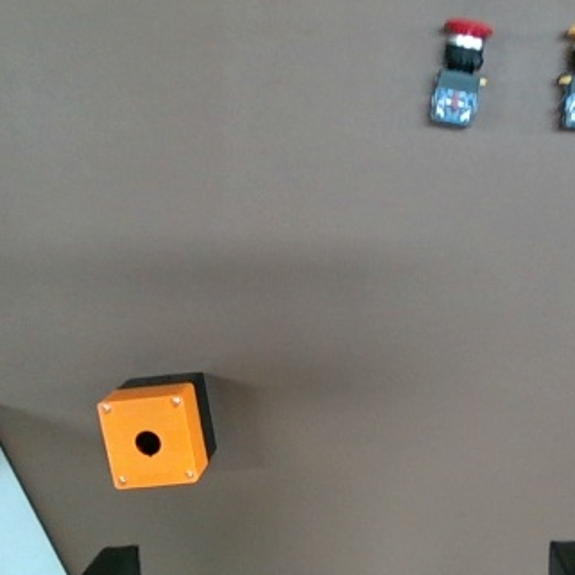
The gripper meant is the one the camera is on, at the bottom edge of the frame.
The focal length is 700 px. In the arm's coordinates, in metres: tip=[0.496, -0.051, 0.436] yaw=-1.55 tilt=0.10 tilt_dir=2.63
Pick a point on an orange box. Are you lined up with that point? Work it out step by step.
Orange box: at (158, 434)
Going straight down, the gripper lands at: (398, 272)
Offset right in the picture ≈ -0.195 m
Offset up in the picture ≈ -0.124 m
Picture right, in the arm's axes = (cos(yaw), sin(yaw)) = (cos(-1.55), sin(-1.55)) = (0.021, -1.000)
Picture up, in the arm's axes = (-sin(yaw), cos(yaw)) = (1.000, 0.021)
Move = offset right · picture right + offset up · picture up = -0.195 · (0.021, -1.000) + (-0.124) · (1.000, 0.021) = (-0.128, 0.192) m
Goal = tip + move = (0.496, -0.051) + (-0.128, 0.192) = (0.368, 0.141) m
Length of the move = √((-0.128)² + 0.192²) = 0.231 m
Lined up (within 0.02 m)? 0.231 ≥ 0.02, so no
